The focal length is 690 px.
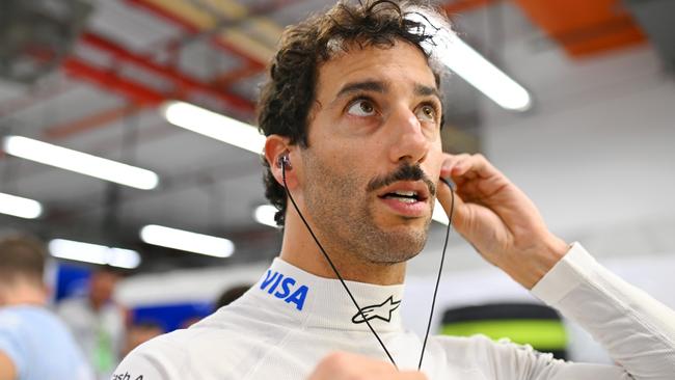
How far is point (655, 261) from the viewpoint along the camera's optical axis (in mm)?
3391

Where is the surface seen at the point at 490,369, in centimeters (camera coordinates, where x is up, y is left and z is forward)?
(-34, -29, 129)

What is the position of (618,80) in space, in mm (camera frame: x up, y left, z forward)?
(1084, -2780, 6805)

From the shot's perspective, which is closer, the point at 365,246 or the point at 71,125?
the point at 365,246

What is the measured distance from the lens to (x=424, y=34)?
138 cm

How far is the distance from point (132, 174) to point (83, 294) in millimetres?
1398

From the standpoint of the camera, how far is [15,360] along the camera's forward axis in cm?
219

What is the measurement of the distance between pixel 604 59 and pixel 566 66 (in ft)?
1.32

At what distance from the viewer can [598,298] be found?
1.28 metres

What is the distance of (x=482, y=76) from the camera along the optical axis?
4.60 meters

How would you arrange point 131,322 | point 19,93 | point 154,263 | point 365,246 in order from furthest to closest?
point 154,263 → point 19,93 → point 131,322 → point 365,246

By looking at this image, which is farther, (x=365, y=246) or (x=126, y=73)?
(x=126, y=73)

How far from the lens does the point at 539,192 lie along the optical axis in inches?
285

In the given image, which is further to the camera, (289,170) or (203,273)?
(203,273)

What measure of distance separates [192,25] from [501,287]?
150 inches

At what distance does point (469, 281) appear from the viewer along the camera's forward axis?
3855 millimetres

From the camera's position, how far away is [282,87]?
1414 mm

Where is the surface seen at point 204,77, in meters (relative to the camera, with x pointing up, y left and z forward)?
(1.29, 1.53, 7.87)

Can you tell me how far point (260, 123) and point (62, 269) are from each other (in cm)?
581

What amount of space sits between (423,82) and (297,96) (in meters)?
0.25

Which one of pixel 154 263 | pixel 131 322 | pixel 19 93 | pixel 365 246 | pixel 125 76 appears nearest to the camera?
pixel 365 246

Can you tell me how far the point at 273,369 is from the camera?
3.57ft

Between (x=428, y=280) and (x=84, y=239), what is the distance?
872 cm
